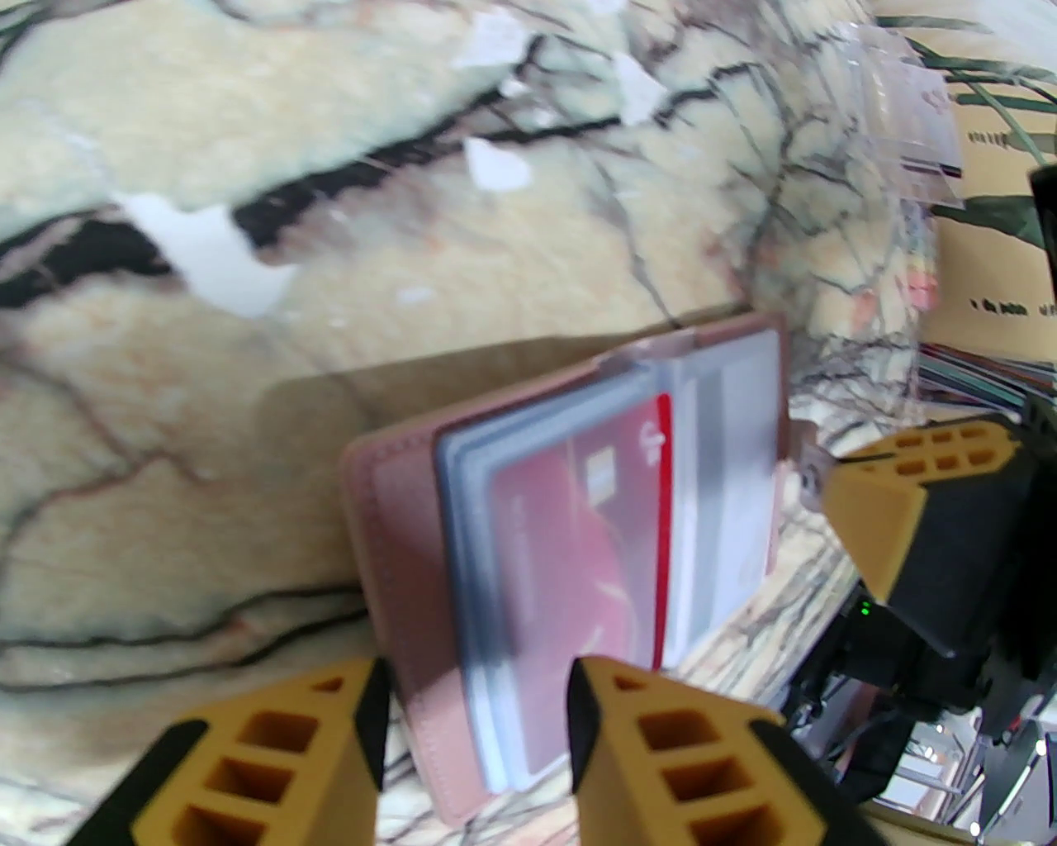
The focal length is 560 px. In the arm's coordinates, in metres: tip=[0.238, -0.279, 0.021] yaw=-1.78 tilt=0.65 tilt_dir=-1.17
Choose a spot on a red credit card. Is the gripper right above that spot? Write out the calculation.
Red credit card: pixel (581, 512)
Going straight down, the gripper lands at: (444, 655)
Offset right in the picture ≈ 0.030 m
Offset up in the picture ≈ 0.023 m
Picture right, in the arm's axes = (cos(yaw), sin(yaw)) = (cos(-1.78), sin(-1.78)) = (-0.208, -0.978)
Picture up, in the arm's axes = (-sin(yaw), cos(yaw)) = (0.978, -0.208)
Move = offset right × picture right + offset up × picture up = 0.030 × (-0.208, -0.978) + 0.023 × (0.978, -0.208) = (0.016, -0.034) m
Goal = tip + move = (0.238, -0.279) + (0.016, -0.034) = (0.254, -0.313) m
Length of the move = √(0.016² + (-0.034)²) = 0.038 m
Lined up (within 0.02 m)? 0.038 ≥ 0.02, so no
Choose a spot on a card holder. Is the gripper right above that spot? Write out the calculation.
Card holder: pixel (391, 495)
Going straight down, the gripper lands at: (444, 655)
Offset right in the picture ≈ -0.010 m
Offset up in the picture ≈ 0.033 m
Picture right, in the arm's axes = (cos(yaw), sin(yaw)) = (cos(-1.78), sin(-1.78)) = (-0.208, -0.978)
Picture up, in the arm's axes = (-sin(yaw), cos(yaw)) = (0.978, -0.208)
Move = offset right × picture right + offset up × picture up = -0.010 × (-0.208, -0.978) + 0.033 × (0.978, -0.208) = (0.034, 0.003) m
Goal = tip + move = (0.238, -0.279) + (0.034, 0.003) = (0.272, -0.276) m
Length of the move = √(0.034² + 0.003²) = 0.034 m
Lined up (within 0.02 m)? 0.034 ≥ 0.02, so no
